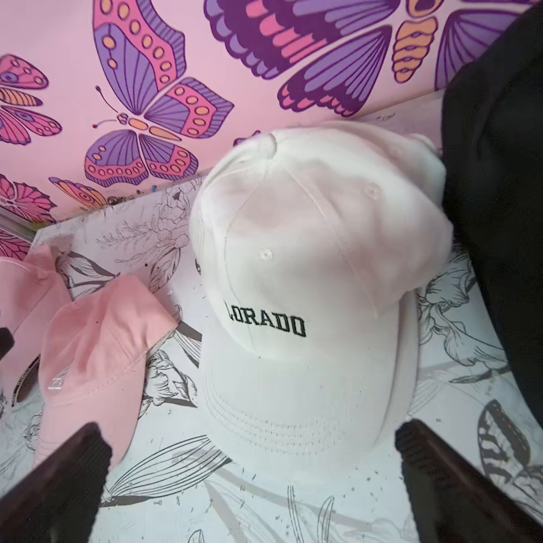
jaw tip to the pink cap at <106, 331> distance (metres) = 0.287
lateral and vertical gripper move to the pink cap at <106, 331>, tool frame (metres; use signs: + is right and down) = (-0.161, 0.120)
